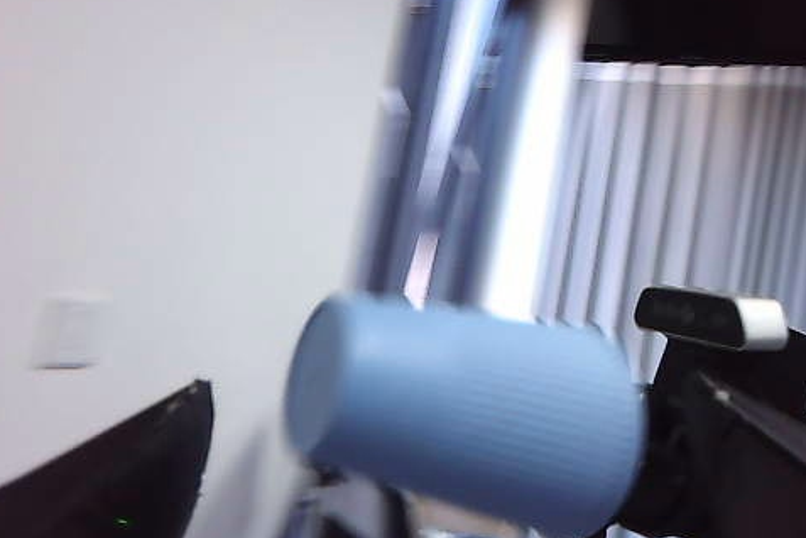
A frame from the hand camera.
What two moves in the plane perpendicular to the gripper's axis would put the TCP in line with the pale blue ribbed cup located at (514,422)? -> right: 2.1 cm and down: 7.0 cm
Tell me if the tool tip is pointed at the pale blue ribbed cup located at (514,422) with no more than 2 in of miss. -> no
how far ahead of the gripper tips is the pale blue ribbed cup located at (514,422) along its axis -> 9.9 cm
